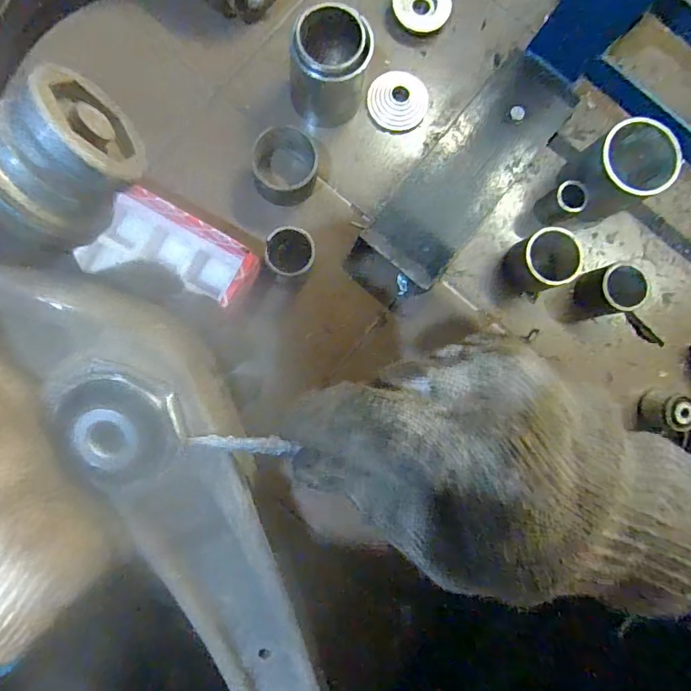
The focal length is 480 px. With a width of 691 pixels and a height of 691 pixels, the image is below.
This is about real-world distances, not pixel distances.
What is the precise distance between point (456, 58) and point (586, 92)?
180mm

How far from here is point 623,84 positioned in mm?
624

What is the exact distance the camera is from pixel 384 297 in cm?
59.0

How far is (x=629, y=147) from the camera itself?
587 millimetres

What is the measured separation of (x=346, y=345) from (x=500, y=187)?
262mm

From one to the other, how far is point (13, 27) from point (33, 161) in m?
0.565

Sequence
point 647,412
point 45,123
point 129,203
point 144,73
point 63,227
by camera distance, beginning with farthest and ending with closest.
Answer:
1. point 647,412
2. point 144,73
3. point 129,203
4. point 63,227
5. point 45,123

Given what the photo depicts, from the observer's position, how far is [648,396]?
62.9cm

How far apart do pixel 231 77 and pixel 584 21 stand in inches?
16.41

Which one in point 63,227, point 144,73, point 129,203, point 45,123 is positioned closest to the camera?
point 45,123

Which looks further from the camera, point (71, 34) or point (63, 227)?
point (71, 34)

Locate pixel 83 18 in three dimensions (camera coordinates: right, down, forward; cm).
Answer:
(-31.7, -39.4, 54.4)

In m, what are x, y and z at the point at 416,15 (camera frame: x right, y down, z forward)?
(0.090, -0.426, 0.605)

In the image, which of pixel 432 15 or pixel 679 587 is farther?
pixel 432 15

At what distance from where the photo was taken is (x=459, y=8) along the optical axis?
24.73 inches

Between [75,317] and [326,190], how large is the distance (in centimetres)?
46.6

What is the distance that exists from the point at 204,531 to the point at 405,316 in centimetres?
43.1

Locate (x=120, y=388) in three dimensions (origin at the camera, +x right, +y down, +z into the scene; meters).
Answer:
(-0.076, 0.014, 0.157)

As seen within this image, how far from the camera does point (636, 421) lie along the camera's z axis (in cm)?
64.7

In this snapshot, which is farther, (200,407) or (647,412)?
(647,412)

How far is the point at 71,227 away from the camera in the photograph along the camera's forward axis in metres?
0.151

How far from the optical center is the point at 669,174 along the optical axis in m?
0.559

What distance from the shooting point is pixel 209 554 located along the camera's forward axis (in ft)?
0.643
